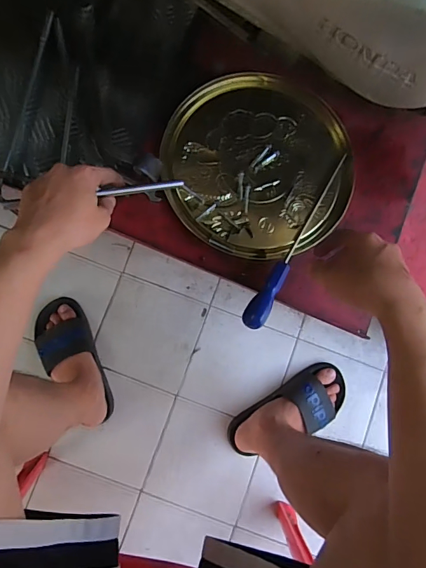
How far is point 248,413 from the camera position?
0.816 meters

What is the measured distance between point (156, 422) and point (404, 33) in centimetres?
73.5

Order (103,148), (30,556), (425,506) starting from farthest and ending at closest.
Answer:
(103,148) > (30,556) > (425,506)

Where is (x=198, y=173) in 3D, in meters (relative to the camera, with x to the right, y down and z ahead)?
(-0.020, -0.152, 0.556)

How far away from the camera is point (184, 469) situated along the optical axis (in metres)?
0.789

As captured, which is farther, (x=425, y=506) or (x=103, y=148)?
(x=103, y=148)

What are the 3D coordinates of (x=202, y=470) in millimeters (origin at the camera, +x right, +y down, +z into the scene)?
(-21, 372, 793)

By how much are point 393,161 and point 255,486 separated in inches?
25.45

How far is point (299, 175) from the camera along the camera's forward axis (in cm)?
56.8

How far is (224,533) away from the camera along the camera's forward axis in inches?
30.83

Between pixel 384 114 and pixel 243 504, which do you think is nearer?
pixel 384 114

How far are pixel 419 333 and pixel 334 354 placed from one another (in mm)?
550

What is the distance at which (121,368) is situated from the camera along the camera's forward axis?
819 millimetres

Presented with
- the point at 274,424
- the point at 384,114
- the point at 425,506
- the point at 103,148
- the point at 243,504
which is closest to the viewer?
the point at 425,506

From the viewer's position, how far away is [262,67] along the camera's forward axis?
1.919ft

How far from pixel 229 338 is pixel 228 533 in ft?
1.256

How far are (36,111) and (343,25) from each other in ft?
1.388

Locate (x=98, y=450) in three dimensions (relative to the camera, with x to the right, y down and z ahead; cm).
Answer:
(-23.3, 33.7, 79.7)

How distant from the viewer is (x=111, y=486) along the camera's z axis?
31.05 inches

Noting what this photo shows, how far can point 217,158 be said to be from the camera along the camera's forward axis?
1.846 feet

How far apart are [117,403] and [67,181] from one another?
54.7cm

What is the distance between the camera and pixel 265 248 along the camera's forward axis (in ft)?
1.791

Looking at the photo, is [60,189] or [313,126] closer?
[60,189]
